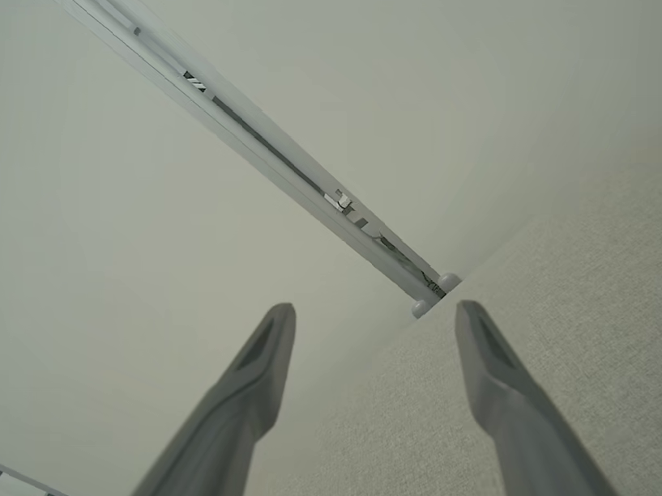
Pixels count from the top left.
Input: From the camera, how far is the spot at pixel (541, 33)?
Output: 23.3 inches.
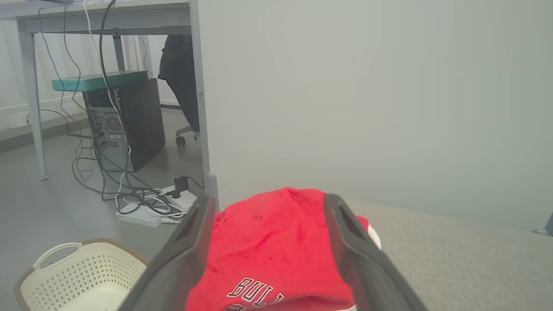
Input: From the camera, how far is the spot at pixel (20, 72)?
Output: 78.2 inches.
